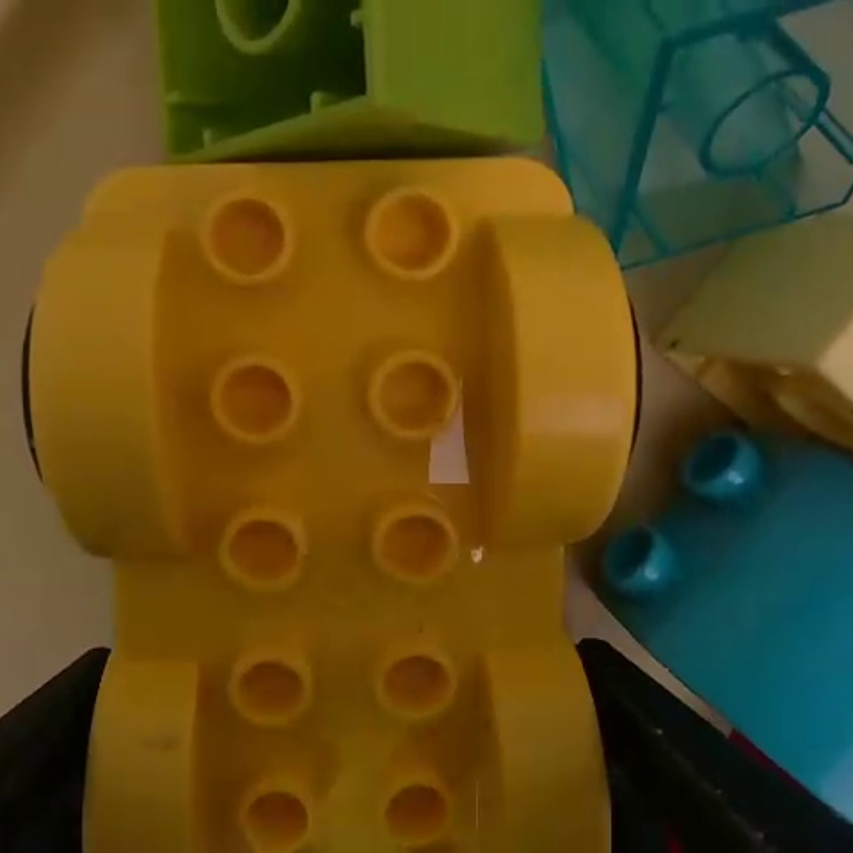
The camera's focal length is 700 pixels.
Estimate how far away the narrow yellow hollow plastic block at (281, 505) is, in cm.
6.6
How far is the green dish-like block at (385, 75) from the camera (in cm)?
7.8
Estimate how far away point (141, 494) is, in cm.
6.4
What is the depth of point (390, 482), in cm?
7.0
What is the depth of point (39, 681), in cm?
10.1
